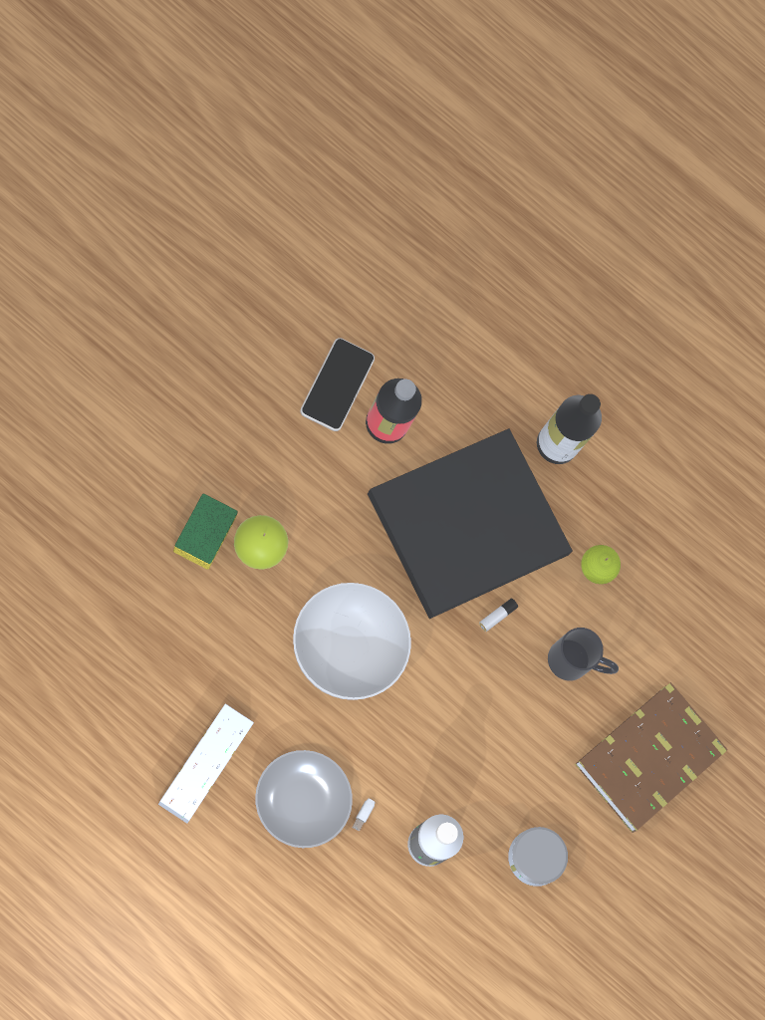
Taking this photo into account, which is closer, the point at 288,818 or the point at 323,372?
the point at 288,818

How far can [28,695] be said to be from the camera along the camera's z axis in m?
3.06

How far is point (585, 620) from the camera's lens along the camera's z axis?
3237mm

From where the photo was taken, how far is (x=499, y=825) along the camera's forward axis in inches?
123.01

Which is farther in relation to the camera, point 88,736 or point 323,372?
point 323,372

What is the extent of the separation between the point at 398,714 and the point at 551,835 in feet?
0.95

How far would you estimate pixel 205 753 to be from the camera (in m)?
3.04

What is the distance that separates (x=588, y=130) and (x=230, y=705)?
1.15m

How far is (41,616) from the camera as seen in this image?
3.09m

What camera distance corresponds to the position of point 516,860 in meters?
3.08

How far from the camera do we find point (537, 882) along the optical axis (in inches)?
121.12

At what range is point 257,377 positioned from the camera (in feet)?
10.68

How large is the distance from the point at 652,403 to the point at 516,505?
0.31 metres

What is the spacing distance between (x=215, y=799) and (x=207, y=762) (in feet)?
0.20

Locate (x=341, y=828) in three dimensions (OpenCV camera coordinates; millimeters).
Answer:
(-61, 467, 3049)

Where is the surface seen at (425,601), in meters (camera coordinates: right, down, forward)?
(0.066, 0.139, 3.172)

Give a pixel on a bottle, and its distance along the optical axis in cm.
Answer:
[435, 840], 298.0 cm

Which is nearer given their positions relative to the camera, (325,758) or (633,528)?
(325,758)
